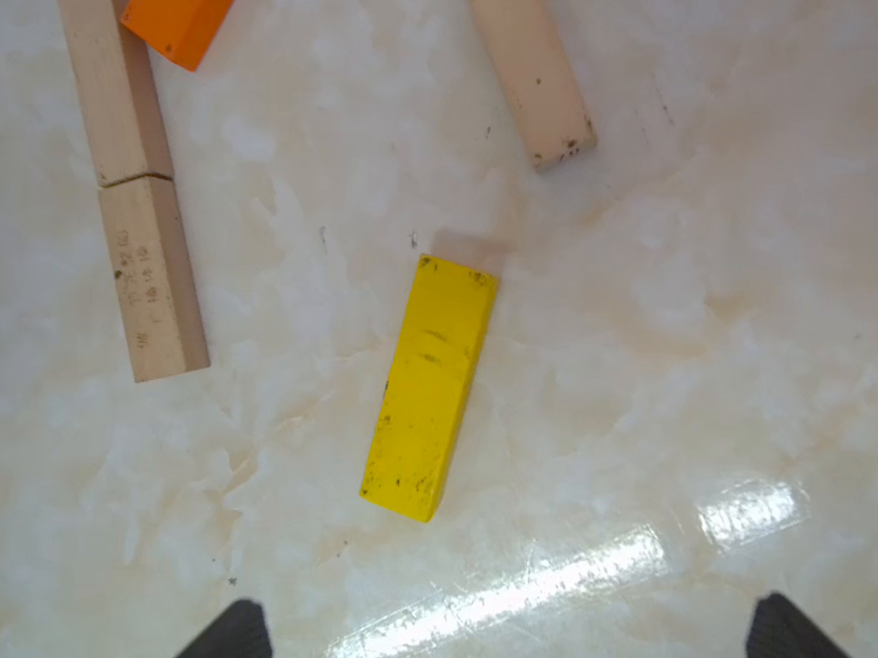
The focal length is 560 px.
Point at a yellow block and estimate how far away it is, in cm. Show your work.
Location: (451, 291)
Edges: (396, 511), (460, 265)
Size in pixels = √((460 − 396)² + (511 − 265)²) = 254 px
Actual size ≈ 9.0 cm
Depth = focal length × actual size / size in pixels = 560 × 9.0 / 254 = 19.8 cm
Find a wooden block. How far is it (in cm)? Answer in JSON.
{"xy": [163, 326], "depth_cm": 22.6}
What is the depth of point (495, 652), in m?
0.224
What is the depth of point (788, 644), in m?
0.083
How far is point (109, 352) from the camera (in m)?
0.247
